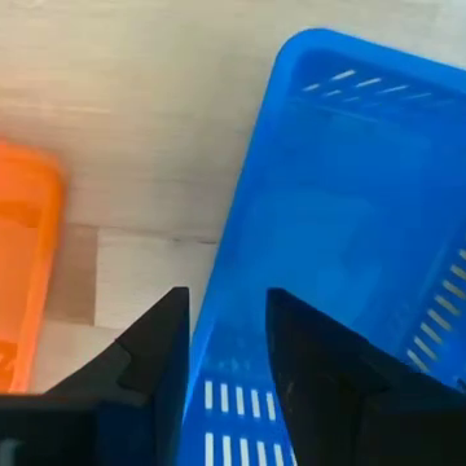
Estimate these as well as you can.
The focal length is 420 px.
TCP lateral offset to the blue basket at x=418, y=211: Right by 80 mm.
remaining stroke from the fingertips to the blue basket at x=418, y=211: 61 mm.
